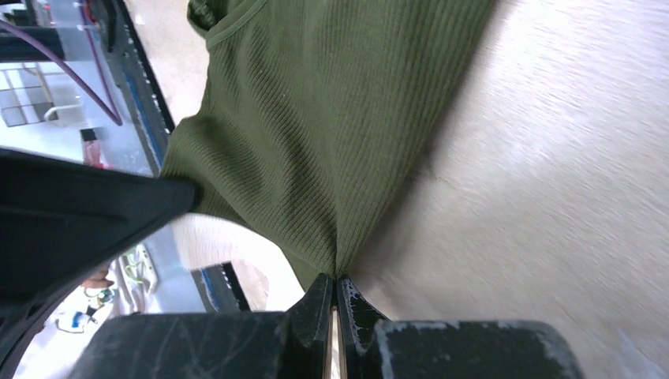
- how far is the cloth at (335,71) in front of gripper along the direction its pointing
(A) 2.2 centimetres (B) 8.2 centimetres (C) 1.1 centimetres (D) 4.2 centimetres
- (D)
